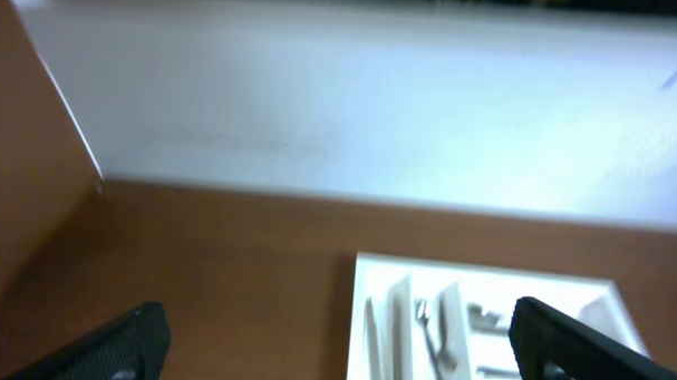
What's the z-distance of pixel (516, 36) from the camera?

Its depth is about 534 mm.

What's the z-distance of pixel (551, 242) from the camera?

Its depth is about 728 mm.

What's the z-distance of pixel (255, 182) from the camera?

Its depth is about 782 mm.

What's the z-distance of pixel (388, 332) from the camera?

Its depth is about 579 mm.

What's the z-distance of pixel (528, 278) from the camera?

Its depth is about 605 mm.

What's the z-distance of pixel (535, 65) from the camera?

Its depth is about 562 mm.

